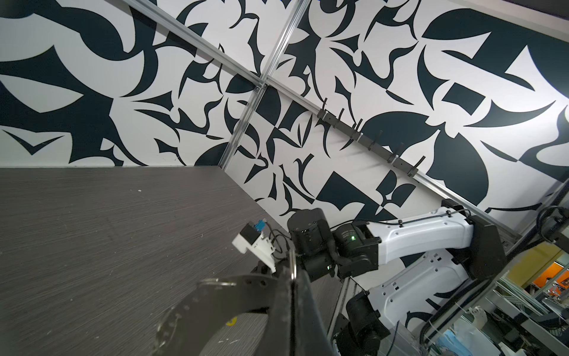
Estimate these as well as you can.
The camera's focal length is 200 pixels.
Find the depth of point x=355, y=262.
=> 0.338 meters
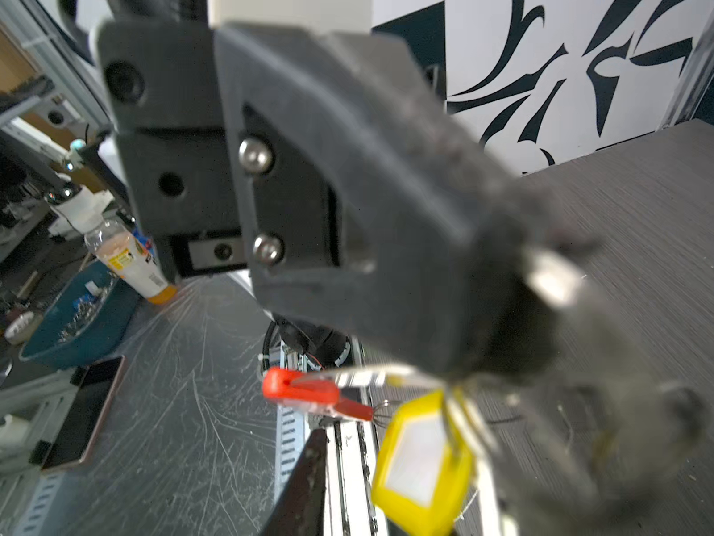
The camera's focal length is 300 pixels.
Find the depth of the yellow key at x=423, y=458.
=> 0.077 meters
